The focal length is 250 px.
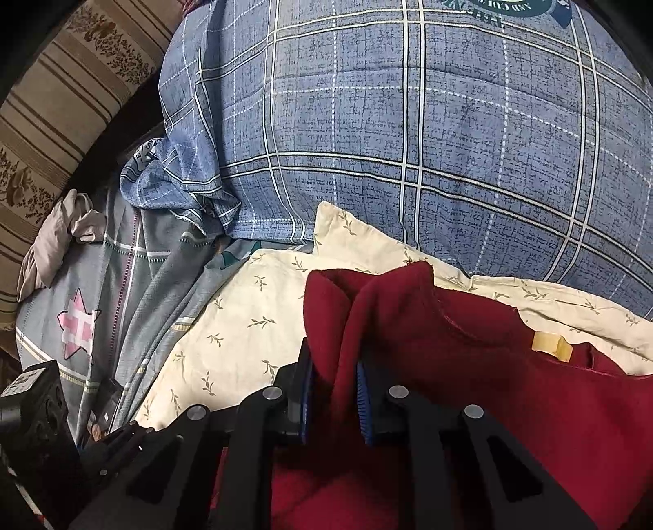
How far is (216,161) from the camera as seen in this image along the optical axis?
296 mm

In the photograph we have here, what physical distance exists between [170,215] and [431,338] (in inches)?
15.13

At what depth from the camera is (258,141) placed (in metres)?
0.260

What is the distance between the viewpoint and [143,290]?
0.915 ft

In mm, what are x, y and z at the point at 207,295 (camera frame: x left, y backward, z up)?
(148, -276, -20)

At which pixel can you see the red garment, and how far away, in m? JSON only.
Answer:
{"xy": [469, 359], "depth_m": 0.139}

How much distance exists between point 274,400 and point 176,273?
0.966 ft

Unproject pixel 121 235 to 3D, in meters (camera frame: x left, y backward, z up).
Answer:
(0.321, -0.283, 0.067)

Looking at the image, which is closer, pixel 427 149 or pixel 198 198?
pixel 427 149

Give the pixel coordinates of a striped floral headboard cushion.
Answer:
(61, 102)

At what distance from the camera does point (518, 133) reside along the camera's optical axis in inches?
5.18

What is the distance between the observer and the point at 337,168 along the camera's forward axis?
0.235 meters

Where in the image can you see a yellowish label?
(551,347)

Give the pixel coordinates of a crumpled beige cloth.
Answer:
(53, 240)

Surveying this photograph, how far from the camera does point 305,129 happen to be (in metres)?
0.227

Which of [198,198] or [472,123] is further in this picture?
[198,198]

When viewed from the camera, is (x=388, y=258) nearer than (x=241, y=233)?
Yes

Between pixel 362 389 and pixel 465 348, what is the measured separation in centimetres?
9.8

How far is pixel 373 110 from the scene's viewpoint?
0.187m

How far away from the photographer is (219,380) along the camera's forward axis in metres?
0.197

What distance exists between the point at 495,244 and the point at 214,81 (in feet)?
1.296
